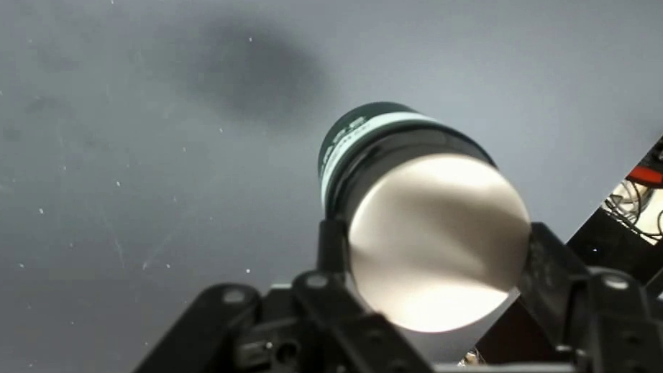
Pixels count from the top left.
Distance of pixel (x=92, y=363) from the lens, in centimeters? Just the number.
41.6

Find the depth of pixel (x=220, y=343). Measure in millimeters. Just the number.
100

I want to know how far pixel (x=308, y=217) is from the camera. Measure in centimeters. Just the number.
40.7

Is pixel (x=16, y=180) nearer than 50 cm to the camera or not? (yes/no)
Yes.

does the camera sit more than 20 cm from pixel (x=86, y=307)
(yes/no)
Yes.

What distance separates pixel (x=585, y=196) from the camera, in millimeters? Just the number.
439

